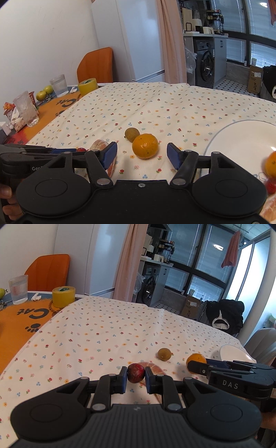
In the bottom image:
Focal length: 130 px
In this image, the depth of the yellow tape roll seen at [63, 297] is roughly 33 centimetres.
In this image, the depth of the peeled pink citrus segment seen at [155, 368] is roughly 21 centimetres.
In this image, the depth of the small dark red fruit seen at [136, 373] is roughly 14 centimetres.
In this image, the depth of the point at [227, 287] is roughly 196 centimetres.
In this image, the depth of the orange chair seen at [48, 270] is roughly 71 centimetres.
